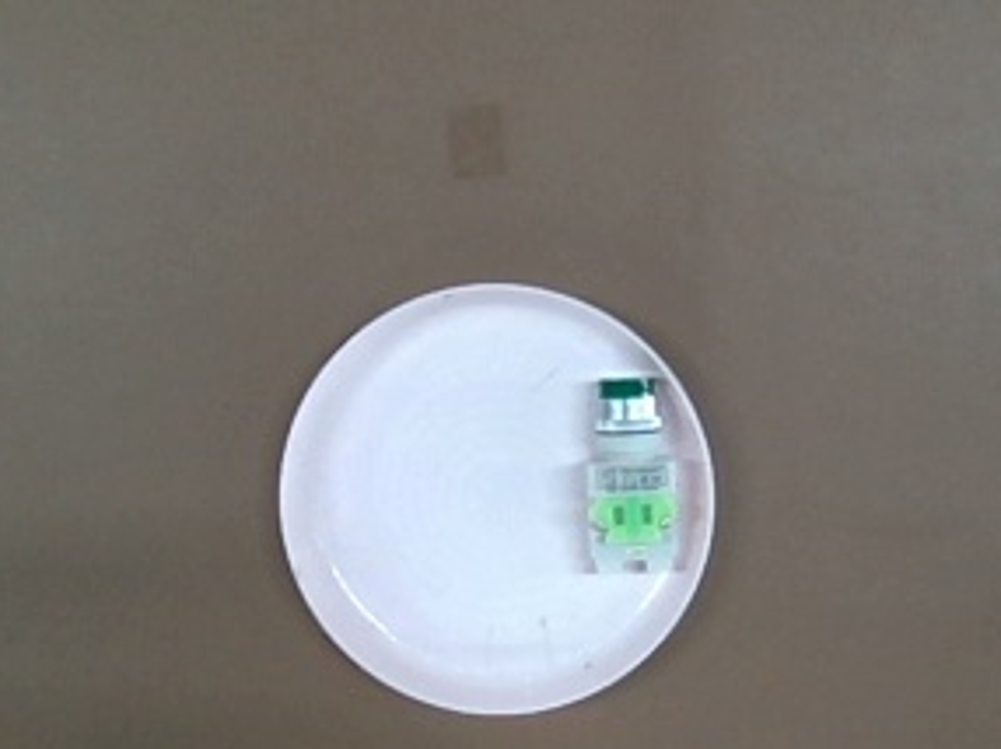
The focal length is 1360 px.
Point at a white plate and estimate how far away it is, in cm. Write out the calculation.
Location: (442, 435)
Edges: (281, 498), (712, 498)
Size in the image = 712 - 281 = 431 px
True size ~ 18.6 cm
Distance from the camera = focal length * true size / size in the image = 1360 * 18.6 / 431 = 58.7 cm
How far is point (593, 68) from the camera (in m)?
0.565
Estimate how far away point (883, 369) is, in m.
0.584
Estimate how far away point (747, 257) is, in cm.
57.7
